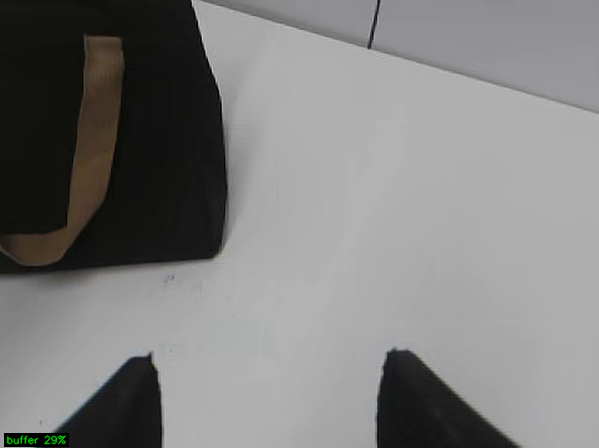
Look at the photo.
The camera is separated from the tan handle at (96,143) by 41.2 centimeters.
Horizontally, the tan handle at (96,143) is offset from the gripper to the left.
